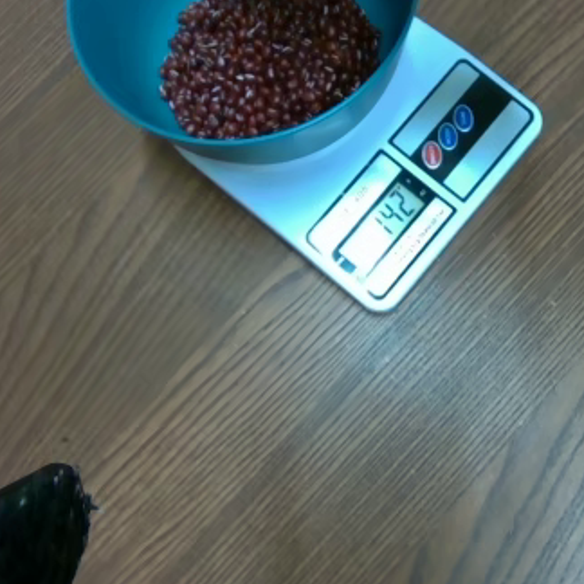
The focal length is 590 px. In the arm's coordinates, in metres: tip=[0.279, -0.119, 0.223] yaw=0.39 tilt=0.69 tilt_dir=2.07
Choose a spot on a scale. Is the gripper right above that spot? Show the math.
Scale: pixel (415, 182)
Spot straight below the gripper: (407, 449)
Offset right in the picture ≈ 0.006 m
Offset up in the picture ≈ 0.146 m
Picture right, in the arm's axes = (cos(yaw), sin(yaw)) = (cos(0.39), sin(0.39)) = (0.925, 0.380)
Picture up, in the arm's axes = (-sin(yaw), cos(yaw)) = (-0.380, 0.925)
Move = offset right × picture right + offset up × picture up = 0.006 × (0.925, 0.380) + 0.146 × (-0.380, 0.925) = (-0.050, 0.137) m
Target = tip + move = (0.279, -0.119) + (-0.050, 0.137) = (0.229, 0.018) m
Length of the move = √((-0.050)² + 0.137²) = 0.146 m
Lined up (within 0.02 m)? 0.146 ≥ 0.02, so no
